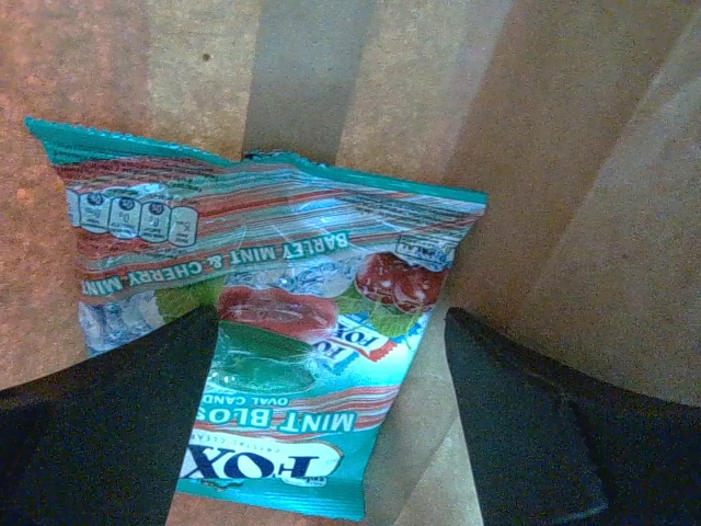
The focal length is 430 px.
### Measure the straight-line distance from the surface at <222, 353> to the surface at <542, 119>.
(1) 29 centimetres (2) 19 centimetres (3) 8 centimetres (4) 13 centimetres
4

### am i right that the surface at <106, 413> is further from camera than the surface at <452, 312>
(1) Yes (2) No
2

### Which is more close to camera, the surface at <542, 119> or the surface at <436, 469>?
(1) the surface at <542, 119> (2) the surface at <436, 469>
1

